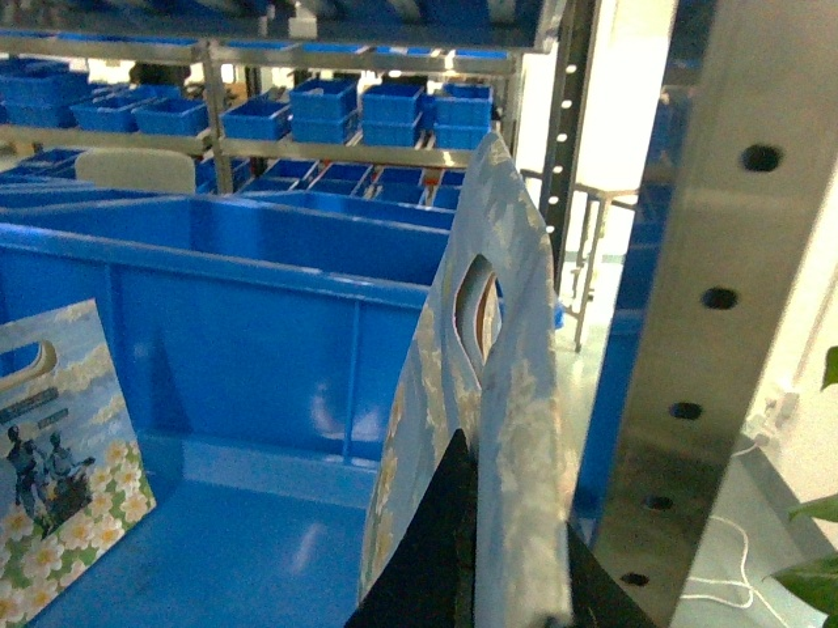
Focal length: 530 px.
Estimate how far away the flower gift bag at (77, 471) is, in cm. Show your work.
Real span ~ 16.7 cm
Edges: (77, 304), (77, 577)
Apparent span = 577 - 304 = 273 px
Distance = focal length * real span / apparent span = 530 * 16.7 / 273 = 32.4 cm
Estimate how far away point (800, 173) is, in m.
0.167
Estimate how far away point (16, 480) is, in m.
0.284
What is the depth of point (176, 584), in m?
0.321
